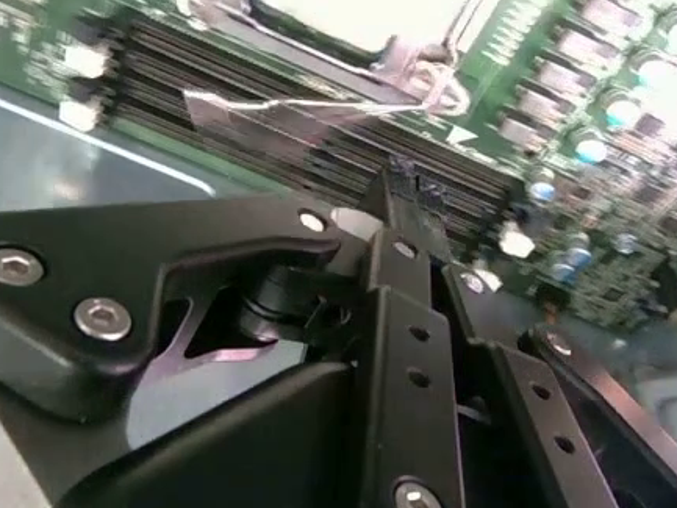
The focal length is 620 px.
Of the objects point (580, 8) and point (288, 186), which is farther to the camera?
point (288, 186)

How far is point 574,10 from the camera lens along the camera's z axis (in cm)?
16.9

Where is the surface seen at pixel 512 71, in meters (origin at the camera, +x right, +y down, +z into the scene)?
(0.052, -0.055, 0.184)

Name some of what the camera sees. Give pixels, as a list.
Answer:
- wire lever (321, 103)

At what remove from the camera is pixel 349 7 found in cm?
17.0

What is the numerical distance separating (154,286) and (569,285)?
194mm

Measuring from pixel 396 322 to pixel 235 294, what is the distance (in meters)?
0.03

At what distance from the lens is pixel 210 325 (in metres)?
0.11

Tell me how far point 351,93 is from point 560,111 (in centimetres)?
6.5

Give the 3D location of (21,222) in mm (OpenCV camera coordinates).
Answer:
(-40, -4, 79)

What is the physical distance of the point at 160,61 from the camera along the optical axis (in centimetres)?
19.5

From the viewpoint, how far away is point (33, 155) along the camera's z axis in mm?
200

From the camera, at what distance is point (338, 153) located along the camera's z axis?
0.21 metres

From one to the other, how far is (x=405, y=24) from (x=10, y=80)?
0.449ft

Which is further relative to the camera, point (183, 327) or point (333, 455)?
point (183, 327)

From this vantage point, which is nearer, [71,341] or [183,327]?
[71,341]

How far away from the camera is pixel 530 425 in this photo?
8.2 cm

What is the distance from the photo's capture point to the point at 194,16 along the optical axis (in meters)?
0.18
